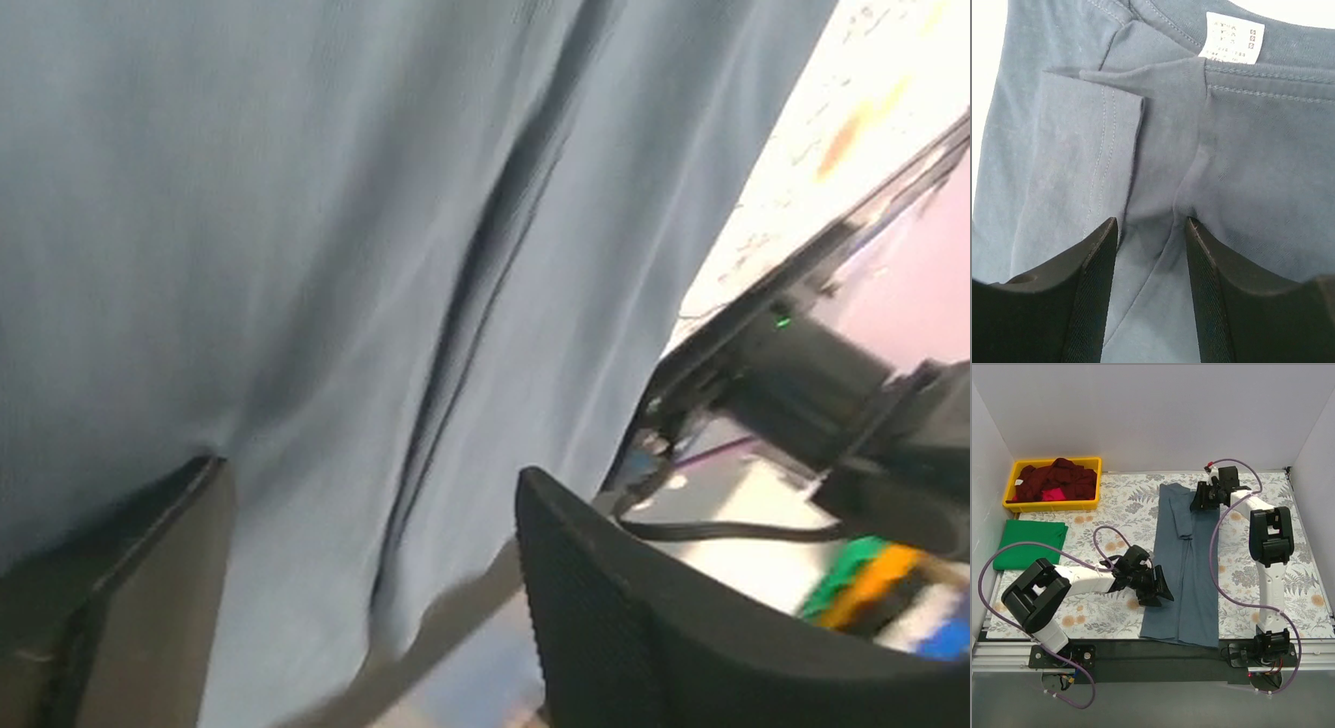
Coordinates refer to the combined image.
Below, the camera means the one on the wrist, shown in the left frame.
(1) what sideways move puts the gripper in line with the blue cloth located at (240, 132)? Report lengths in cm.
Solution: Around 1.6cm left.
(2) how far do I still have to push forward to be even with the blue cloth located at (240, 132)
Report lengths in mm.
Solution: 12mm from the fingertips.
